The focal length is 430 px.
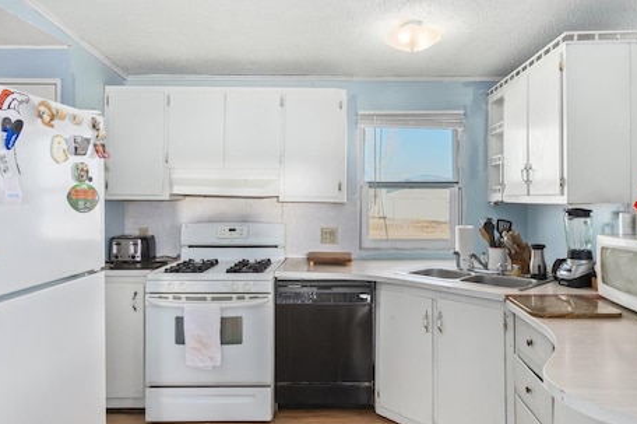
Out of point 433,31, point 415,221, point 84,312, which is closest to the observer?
point 84,312

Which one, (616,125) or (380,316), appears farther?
(380,316)

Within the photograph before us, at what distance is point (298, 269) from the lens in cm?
294

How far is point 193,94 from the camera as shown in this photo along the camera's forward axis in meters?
3.14

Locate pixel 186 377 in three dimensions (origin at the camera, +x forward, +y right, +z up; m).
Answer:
(2.79, -0.82, -1.02)

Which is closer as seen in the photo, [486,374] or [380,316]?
[486,374]

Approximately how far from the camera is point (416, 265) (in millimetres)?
3097

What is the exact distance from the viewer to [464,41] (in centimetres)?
252

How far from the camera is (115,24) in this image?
244 centimetres

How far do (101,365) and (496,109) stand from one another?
3.00 meters

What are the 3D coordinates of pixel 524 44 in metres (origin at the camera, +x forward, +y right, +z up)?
(2.53, 1.28, 1.05)

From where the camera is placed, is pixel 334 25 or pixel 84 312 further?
pixel 334 25

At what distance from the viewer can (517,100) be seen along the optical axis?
262 cm

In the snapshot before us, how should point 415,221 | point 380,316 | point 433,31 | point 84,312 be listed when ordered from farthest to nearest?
1. point 415,221
2. point 380,316
3. point 433,31
4. point 84,312

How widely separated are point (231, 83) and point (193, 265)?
147cm

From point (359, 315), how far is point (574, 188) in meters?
1.47

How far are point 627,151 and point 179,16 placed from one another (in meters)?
2.42

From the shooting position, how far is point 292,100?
3105 mm

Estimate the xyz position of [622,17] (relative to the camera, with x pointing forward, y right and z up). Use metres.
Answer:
(2.09, 1.60, 1.02)

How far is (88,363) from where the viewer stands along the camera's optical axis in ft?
5.85

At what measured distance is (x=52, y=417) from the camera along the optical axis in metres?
1.58

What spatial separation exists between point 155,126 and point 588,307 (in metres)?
2.89

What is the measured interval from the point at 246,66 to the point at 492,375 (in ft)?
8.46
